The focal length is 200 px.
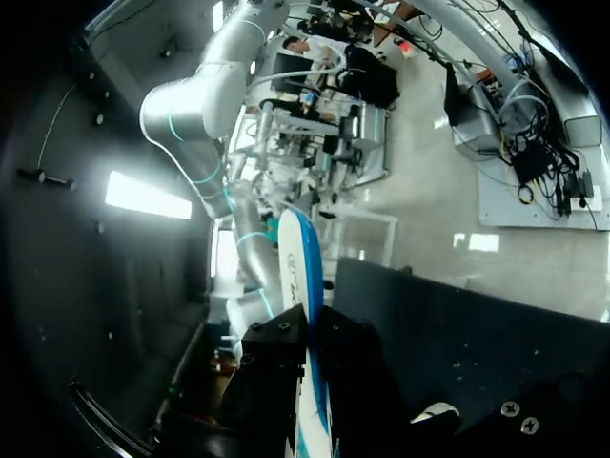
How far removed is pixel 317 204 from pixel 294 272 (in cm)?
121.0

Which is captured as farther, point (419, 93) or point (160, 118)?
point (419, 93)

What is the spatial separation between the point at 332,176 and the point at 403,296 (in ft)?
9.368

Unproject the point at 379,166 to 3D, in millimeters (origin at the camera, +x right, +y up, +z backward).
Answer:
(613, 606, -1656)

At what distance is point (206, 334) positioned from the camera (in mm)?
3815

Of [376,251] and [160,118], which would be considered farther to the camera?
[376,251]

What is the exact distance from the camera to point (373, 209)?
1842mm

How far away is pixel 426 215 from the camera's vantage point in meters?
1.164

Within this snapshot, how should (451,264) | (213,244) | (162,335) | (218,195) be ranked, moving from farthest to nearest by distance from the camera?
(213,244) → (162,335) → (451,264) → (218,195)

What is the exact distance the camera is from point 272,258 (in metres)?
0.500

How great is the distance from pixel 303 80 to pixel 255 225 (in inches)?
70.68

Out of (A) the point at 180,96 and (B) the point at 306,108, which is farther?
(B) the point at 306,108

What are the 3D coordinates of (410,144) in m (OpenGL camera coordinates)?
(0.780, 0.708, -1.337)

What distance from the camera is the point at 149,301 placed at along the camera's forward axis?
7.565 ft

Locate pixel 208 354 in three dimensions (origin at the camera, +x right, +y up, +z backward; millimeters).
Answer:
(-2261, -2634, -3446)

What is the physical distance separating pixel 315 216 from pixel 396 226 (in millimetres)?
664

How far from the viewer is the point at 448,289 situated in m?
0.269

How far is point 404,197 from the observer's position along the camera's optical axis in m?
1.402

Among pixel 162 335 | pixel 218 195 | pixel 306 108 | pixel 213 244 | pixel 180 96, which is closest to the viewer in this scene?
pixel 180 96

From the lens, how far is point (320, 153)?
294.5 cm

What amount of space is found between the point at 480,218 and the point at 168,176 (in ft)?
12.986

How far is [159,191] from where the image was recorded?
5.234ft

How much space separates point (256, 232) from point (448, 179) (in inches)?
44.16
